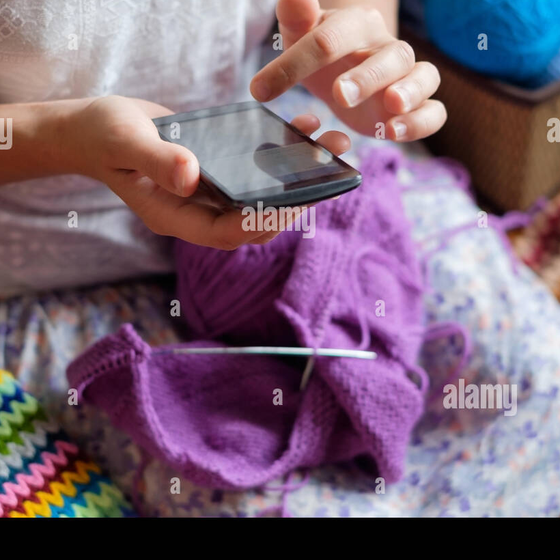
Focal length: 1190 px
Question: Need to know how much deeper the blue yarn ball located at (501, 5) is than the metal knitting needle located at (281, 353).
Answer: Estimated 131 millimetres.

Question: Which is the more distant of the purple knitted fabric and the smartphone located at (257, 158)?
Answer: The purple knitted fabric is farther.

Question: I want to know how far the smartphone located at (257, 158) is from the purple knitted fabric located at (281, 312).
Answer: It's about 140 millimetres.

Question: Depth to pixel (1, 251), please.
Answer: Approximately 796 millimetres.

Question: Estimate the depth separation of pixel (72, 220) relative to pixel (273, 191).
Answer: The gap is 169 millimetres.

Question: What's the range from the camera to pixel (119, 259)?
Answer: 831 millimetres or so.

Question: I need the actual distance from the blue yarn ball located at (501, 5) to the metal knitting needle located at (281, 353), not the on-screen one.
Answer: Around 330 millimetres.

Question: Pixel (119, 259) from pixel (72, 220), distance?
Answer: About 48 millimetres, straight-line.

